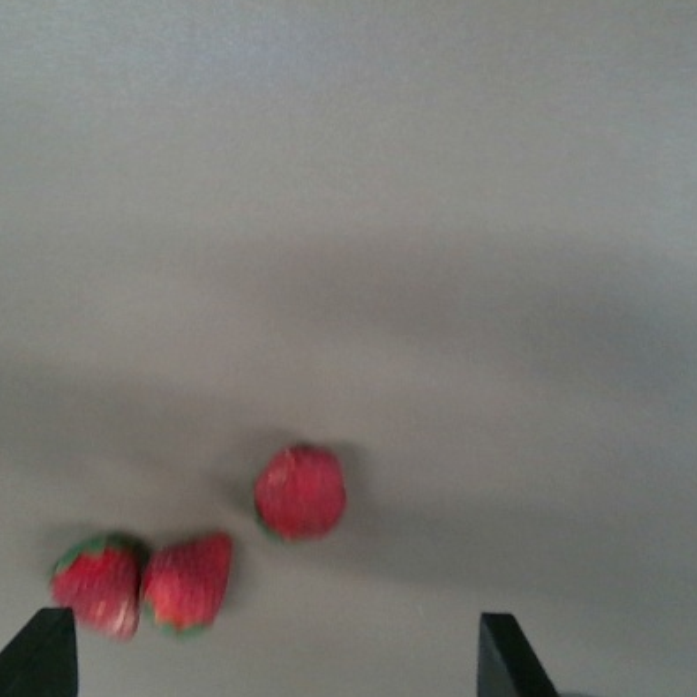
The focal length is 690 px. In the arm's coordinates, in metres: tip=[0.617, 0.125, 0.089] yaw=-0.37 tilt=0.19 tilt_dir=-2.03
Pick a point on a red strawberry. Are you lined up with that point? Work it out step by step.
Red strawberry: pixel (299, 489)
Going straight down, the gripper lands at: (297, 497)
Gap right in the picture ≈ 0.000 m
Gap up in the picture ≈ 0.003 m
Picture right, in the arm's axes = (cos(yaw), sin(yaw)) = (cos(-0.37), sin(-0.37)) = (0.932, -0.362)
Picture up, in the arm's axes = (-sin(yaw), cos(yaw)) = (0.362, 0.932)
Move = gap right × picture right + gap up × picture up = 0.000 × (0.932, -0.362) + 0.003 × (0.362, 0.932) = (0.001, 0.003) m
New position = tip + move = (0.617, 0.125) + (0.001, 0.003) = (0.618, 0.128) m
Distance to move = √(0.001² + 0.003²) = 0.003 m
Lined up (within 0.02 m)? 0.003 < 0.02, so yes
